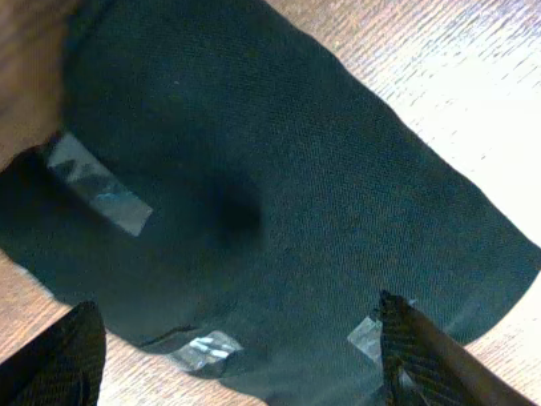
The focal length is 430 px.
- So if I just push forward from here, do I pass within 0.019 m of the dark garment near column 315, row 213? Reply YES or NO.
- NO
- How far forward, along the gripper's axis, is the dark garment near column 315, row 213 from the tips of the jaws? Use a full sentence.
- Along the gripper's pointing direction, the dark garment near column 315, row 213 lies ahead of the fingertips by 0.054 m.
